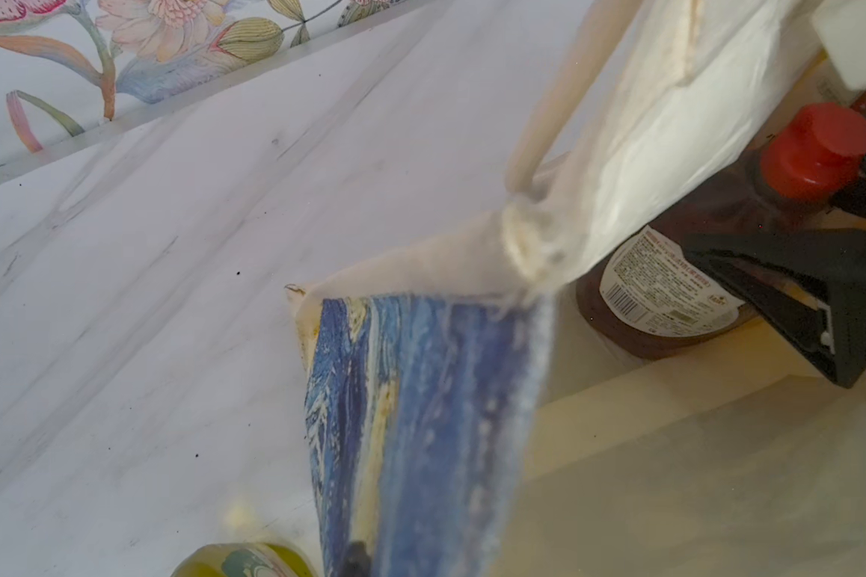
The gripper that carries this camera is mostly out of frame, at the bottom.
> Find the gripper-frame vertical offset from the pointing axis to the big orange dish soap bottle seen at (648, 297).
Shift 0.048 meters down.
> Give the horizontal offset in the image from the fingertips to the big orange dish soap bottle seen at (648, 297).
0.156 meters to the right, approximately.
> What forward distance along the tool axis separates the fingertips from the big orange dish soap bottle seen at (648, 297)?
0.196 meters forward.
